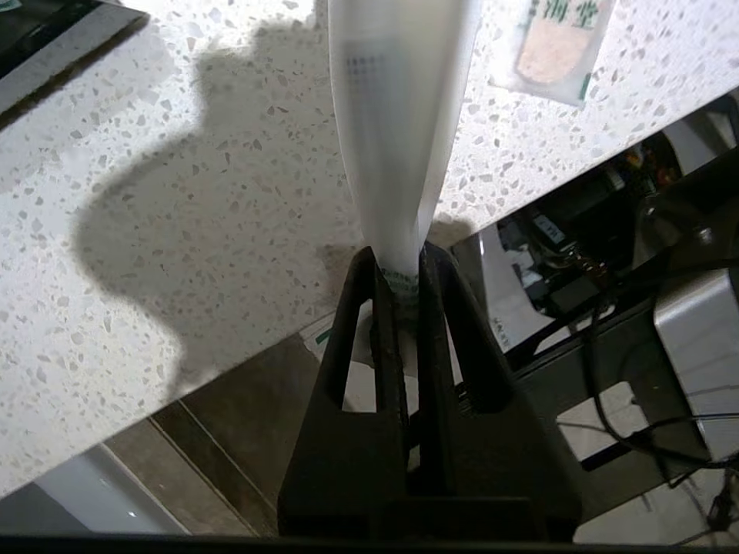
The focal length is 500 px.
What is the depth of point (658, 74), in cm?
19.7
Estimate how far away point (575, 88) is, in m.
0.195
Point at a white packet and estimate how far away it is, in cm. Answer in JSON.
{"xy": [553, 29], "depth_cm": 18.8}
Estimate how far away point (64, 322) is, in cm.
21.9
